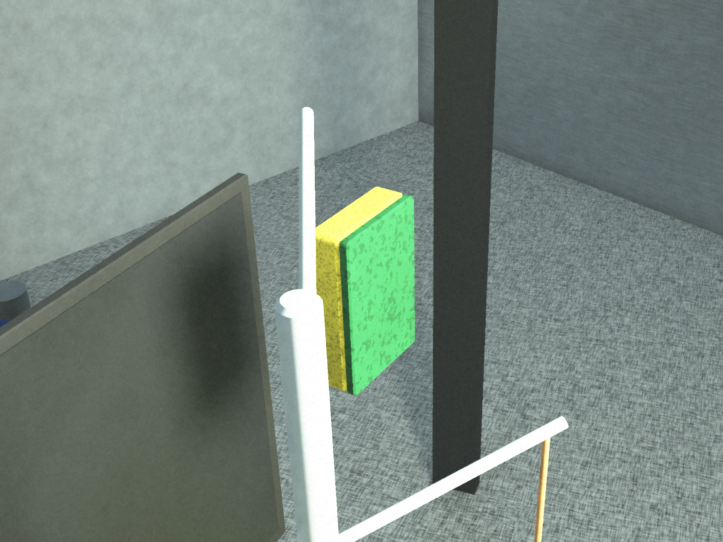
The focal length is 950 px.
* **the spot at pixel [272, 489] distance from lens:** 0.75 metres
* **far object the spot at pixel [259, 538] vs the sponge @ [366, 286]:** the spot at pixel [259, 538]
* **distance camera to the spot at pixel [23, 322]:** 0.48 metres
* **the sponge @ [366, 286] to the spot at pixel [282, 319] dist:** 0.19 metres
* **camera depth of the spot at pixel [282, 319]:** 0.31 metres
